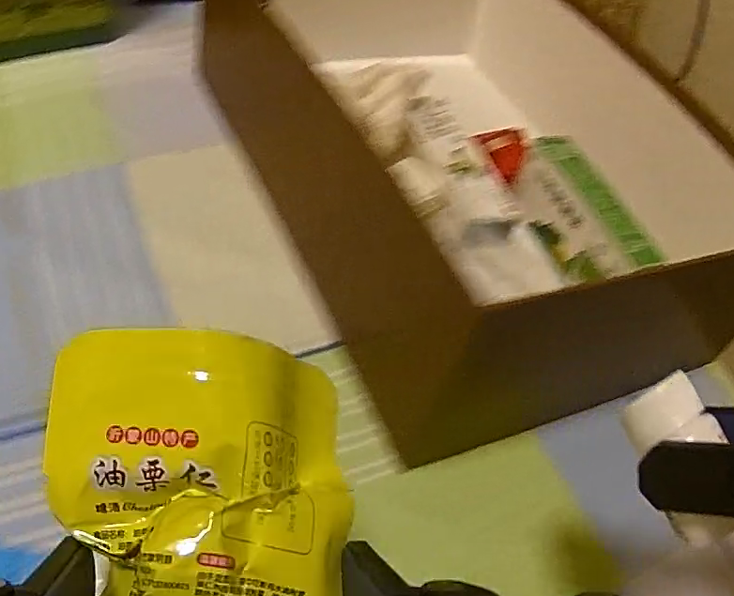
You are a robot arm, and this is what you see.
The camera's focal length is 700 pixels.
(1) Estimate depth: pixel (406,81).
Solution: 17 inches
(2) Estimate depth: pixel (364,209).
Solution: 12 inches
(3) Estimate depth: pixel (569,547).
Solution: 12 inches
